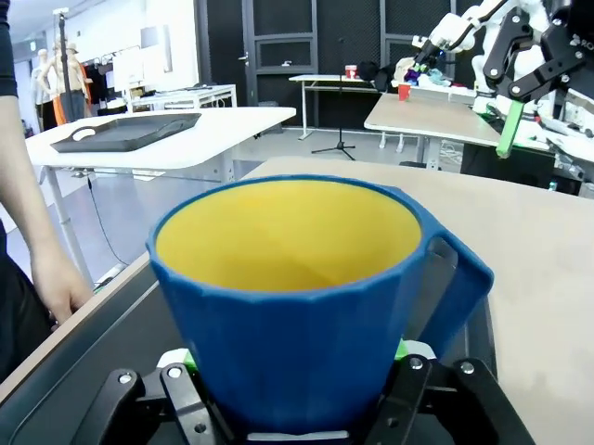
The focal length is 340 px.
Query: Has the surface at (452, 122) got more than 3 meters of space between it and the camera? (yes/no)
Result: No.
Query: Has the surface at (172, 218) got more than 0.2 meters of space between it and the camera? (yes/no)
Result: No.
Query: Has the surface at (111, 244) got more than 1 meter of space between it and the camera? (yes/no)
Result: Yes.
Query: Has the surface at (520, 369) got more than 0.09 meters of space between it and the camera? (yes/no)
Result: Yes.
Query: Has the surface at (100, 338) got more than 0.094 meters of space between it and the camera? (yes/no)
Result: Yes.
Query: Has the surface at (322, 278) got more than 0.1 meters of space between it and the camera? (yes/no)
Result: Yes.
